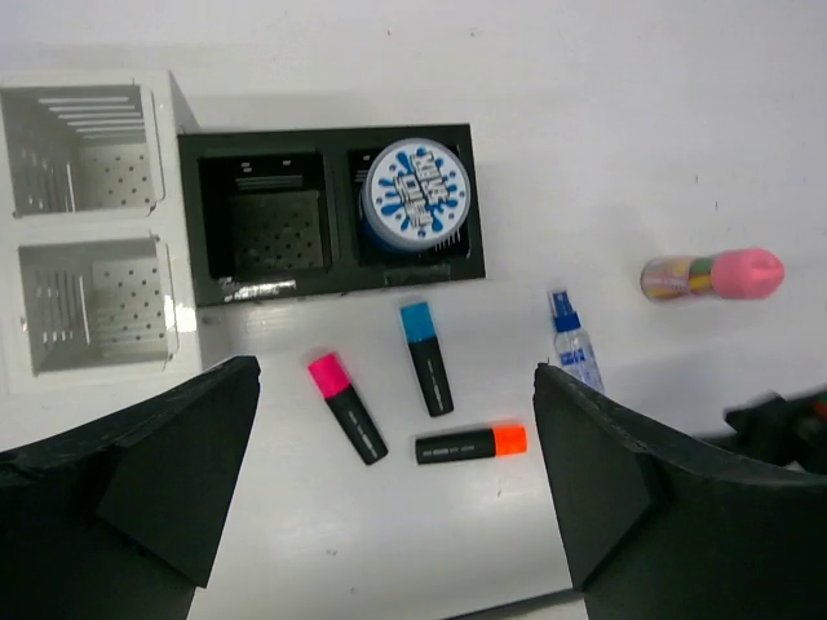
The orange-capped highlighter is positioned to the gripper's right.
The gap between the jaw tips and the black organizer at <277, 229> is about 12 in.
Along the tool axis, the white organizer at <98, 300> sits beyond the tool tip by 7 in.
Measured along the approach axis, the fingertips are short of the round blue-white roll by 7 in.
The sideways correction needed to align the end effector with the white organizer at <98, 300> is 9 in to the left.
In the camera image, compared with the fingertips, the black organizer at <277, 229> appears higher.
